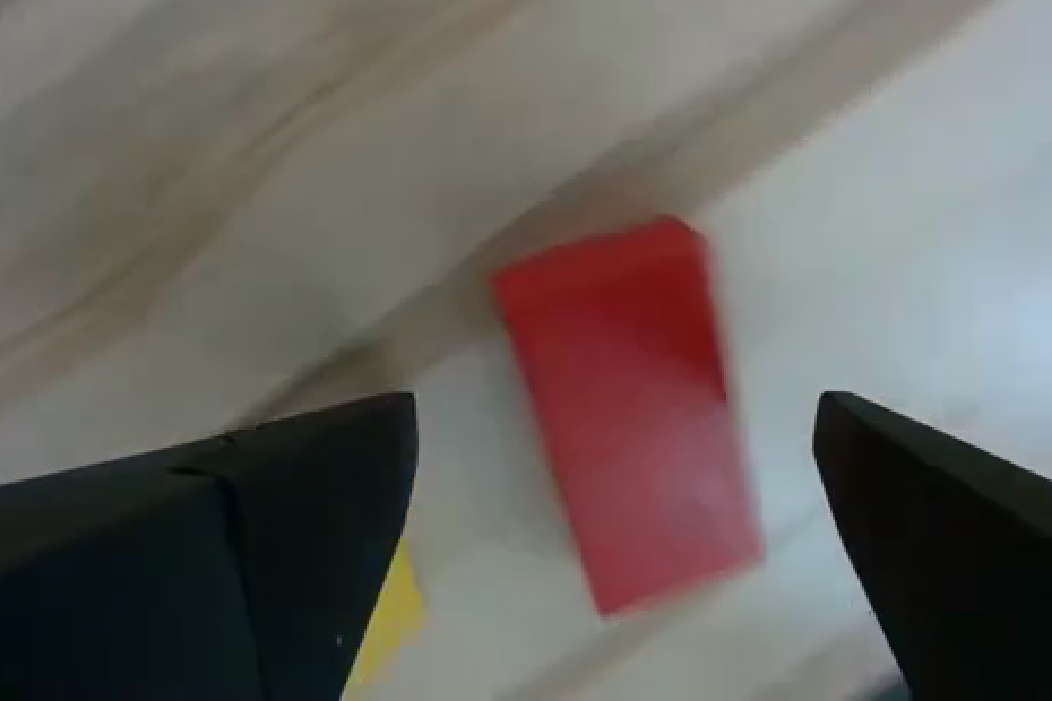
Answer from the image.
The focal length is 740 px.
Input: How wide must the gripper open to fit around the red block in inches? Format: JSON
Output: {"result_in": 1.2}
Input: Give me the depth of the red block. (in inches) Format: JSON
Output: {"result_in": 4.6}
